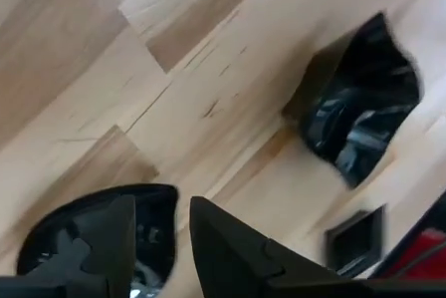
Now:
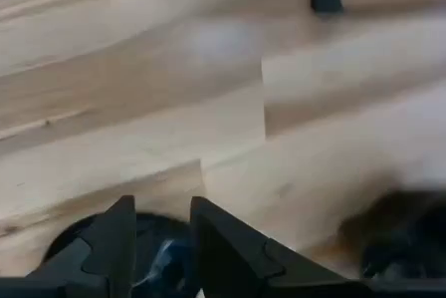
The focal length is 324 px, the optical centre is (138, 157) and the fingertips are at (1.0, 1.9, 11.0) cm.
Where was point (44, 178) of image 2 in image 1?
out of view
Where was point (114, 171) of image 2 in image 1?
[42, 176]
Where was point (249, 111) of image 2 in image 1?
[135, 58]
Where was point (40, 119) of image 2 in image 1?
out of view
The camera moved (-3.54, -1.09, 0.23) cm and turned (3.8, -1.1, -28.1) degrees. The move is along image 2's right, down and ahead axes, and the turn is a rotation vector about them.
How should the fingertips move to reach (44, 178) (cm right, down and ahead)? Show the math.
In image 1: out of view, so can't triangulate
Depth ≈ 16.0 cm
Right of the camera = (x - centre x) × depth / focal length = (44 - 138) × 16.0 / 324 = -4.6 cm
Down from the camera = (y - centre y) × depth / focal length = (178 - 157) × 16.0 / 324 = 1.0 cm
Offset = (right, down, depth) - fingertips = (-4.6, 1.0, 16.0) - (1.0, 1.9, 11.0) = (-5.6, -0.9, 5.0) cm
Between the fingers? no
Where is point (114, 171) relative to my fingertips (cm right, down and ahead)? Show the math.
In image 1: (42, 176)
Lens distortion: small
Corrected for the turn = (42, 176) rotated by (-3.8, 1.1, 28.1) degrees = (46, 151)
Disparity in x = 46 - 114 = -68 px
Pixels from centre = 46 - 138 = -92 px
Depth = (focal length × move right - pixels from centre × move ahead) / disparity = (324 × (-3.54) - (-92) × 0.23) / (-68) = (-1146.96 - (-21.16)) / (-68) = -1125.8 / (-68) = 16.6 cm
Right of the camera = (x - centre x) × depth / focal length = (114 - 138) × 16.6 / 324 = -1.2 cm
Down from the camera = (y - centre y) × depth / focal length = (171 - 157) × 16.6 / 324 = 0.7 cm
Offset = (right, down, depth) - fingertips = (-1.2, 0.7, 16.6) - (1.0, 1.9, 11.0) = (-2.2, -1.2, 5.6) cm
Between the fingers? no
